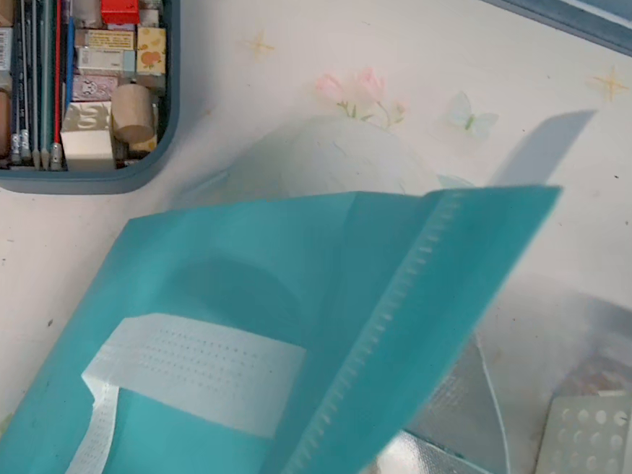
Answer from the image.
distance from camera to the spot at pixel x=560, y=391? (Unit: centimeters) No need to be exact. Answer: Estimated at 42 cm.
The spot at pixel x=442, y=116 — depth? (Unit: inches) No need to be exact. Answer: The camera is 18 in from the spot at pixel x=442, y=116.
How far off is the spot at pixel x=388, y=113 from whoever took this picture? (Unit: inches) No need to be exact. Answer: Around 17 in.
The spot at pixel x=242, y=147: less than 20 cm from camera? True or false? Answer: false
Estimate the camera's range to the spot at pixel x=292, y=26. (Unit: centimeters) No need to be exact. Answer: I'd estimate 43 cm.
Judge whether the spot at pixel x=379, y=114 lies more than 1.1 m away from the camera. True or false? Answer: false
